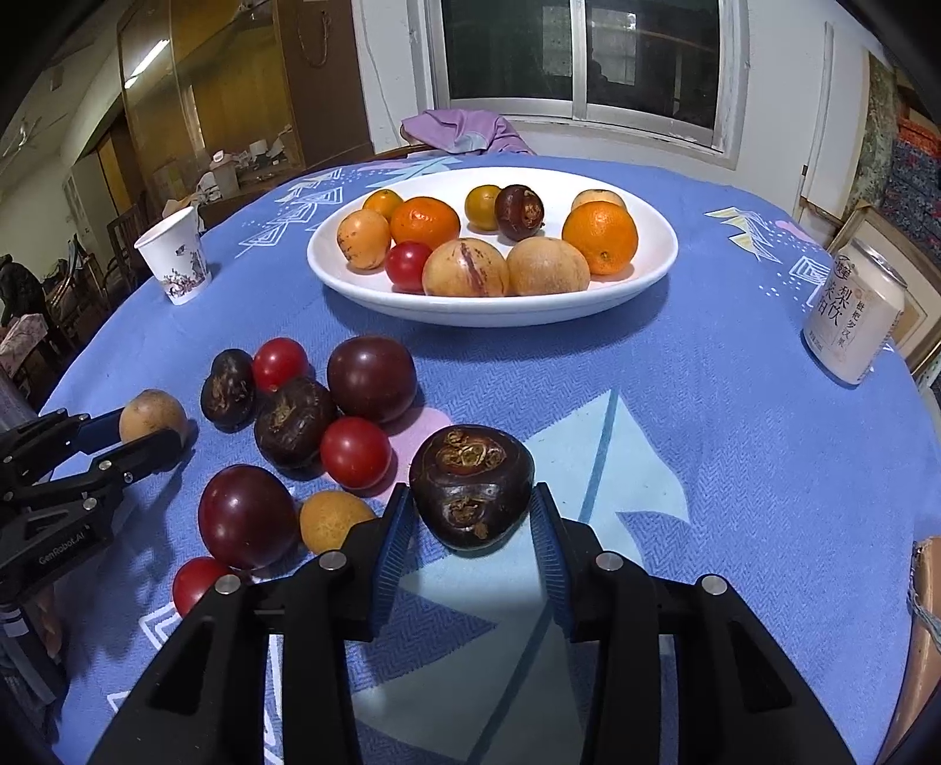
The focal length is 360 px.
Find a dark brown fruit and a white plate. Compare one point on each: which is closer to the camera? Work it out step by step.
Dark brown fruit: at (471, 474), depth ~ 11.7 cm
White plate: at (557, 189), depth ~ 28.9 cm
Compare the depths: 11.7 < 28.9
Answer: dark brown fruit
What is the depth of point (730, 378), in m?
0.16
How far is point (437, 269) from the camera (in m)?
0.16
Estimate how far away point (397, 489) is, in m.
0.12
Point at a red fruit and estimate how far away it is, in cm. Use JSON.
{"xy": [354, 447], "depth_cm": 12.4}
